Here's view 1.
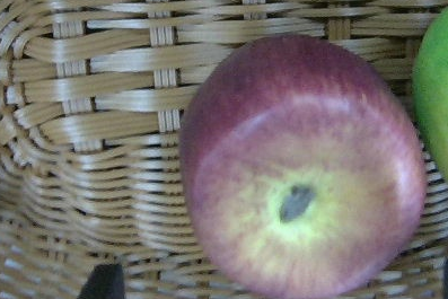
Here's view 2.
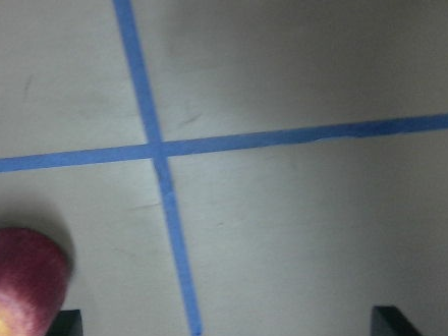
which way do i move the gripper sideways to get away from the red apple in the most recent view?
Right.
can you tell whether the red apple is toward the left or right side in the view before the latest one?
Right.
